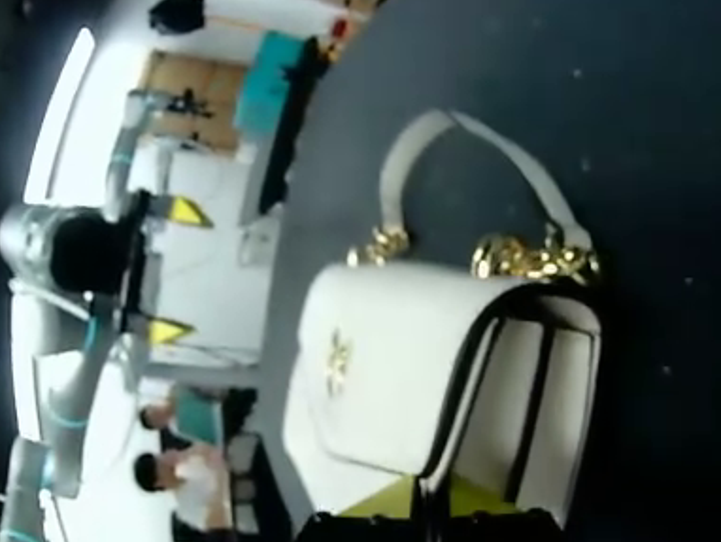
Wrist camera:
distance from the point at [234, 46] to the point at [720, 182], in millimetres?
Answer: 3530
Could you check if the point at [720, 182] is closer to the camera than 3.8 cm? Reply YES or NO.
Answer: NO.
